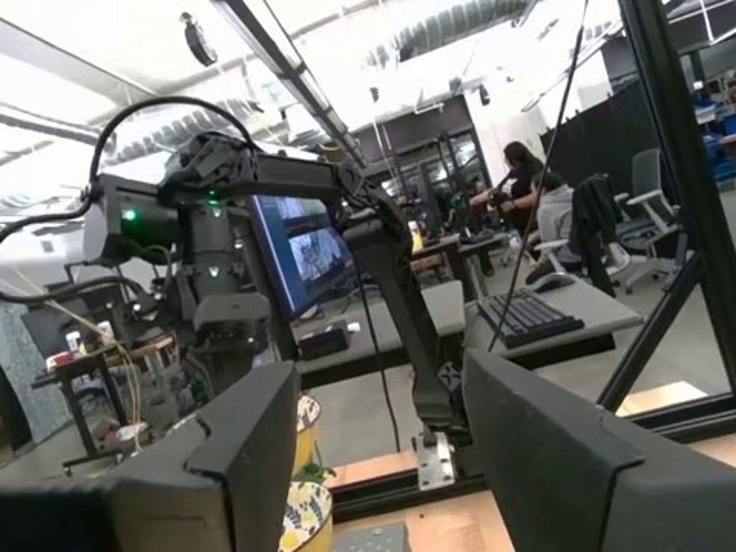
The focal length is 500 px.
Q1. Say the depth of the spot at pixel <621, 385>. Answer in cm.
A1. 66.9cm

Q2. In terms of distance to the camera, which is greater: the spot at pixel <255, 377> or the spot at pixel <195, 209>?
A2. the spot at pixel <195, 209>

Q3. Would the spot at pixel <491, 460> be more than 19cm from the camera in this shot?
A3. nope

Q4. is the spot at pixel <600, 411> nearer to camera compared to the spot at pixel <308, 384>
A4. yep

Q5. How far into the scene is the spot at pixel <522, 394>, counting from the camera? Answer in cm.
A5. 8.2cm

Q6. Straight-line distance, the spot at pixel <308, 384> to the spot at pixel <195, 209>? Answer in cm.
A6. 75.5cm

